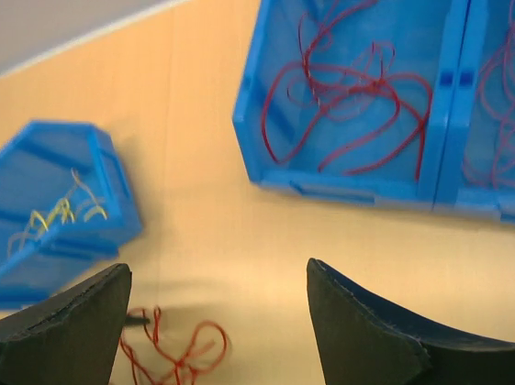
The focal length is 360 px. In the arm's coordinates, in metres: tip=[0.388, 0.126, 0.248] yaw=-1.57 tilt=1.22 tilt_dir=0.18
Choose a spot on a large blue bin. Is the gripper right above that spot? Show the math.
Large blue bin: pixel (470, 194)
Spot straight below the gripper: (327, 304)
Offset right in the image: about 0.118 m
Offset up in the image: about 0.066 m
Image right, in the arm's axes = (cos(yaw), sin(yaw)) = (cos(-1.57), sin(-1.57)) = (0.001, -1.000)
Image up, in the arm's axes = (-sin(yaw), cos(yaw)) = (1.000, 0.001)
Move = offset right * image right + offset up * image up = 0.118 * (0.001, -1.000) + 0.066 * (1.000, 0.001) = (0.066, -0.118) m
Goal = tip + move = (0.388, 0.126) + (0.066, -0.118) = (0.454, 0.008) m
Length of the move = sqrt(0.066^2 + (-0.118)^2) = 0.135 m
Lined up (within 0.02 m)? 0.135 >= 0.02, so no
